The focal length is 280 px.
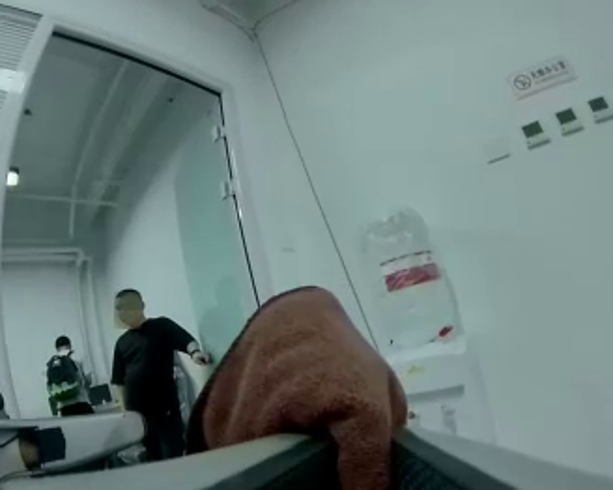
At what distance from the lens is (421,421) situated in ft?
2.37

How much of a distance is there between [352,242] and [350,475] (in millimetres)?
1164

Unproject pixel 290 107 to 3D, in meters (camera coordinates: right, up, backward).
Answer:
(-0.103, 0.749, -1.518)

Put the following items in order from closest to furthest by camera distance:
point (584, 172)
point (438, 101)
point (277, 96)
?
point (584, 172) < point (438, 101) < point (277, 96)

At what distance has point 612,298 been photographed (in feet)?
1.86

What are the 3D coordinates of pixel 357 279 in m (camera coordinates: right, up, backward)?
(0.219, -0.148, -1.194)

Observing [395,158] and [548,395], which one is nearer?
[548,395]

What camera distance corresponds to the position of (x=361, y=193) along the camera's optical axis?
47.48 inches

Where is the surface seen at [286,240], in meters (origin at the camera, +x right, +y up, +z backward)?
(-0.096, 0.023, -1.391)

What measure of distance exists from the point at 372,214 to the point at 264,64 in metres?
1.28

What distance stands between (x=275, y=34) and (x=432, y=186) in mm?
1492

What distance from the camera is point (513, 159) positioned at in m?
0.82

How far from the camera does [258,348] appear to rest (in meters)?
0.11

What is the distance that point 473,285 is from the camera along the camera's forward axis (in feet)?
2.90

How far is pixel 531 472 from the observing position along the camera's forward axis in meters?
0.04

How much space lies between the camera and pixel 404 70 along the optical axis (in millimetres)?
1104

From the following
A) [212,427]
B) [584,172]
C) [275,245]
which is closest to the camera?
[212,427]

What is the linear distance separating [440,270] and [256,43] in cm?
189.5

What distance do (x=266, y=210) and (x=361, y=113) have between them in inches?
24.64

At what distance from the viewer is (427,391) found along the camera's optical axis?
2.359 feet

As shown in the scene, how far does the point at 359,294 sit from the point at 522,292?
0.65 m

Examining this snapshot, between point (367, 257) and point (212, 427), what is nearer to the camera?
point (212, 427)

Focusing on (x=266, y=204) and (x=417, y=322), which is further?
(x=266, y=204)
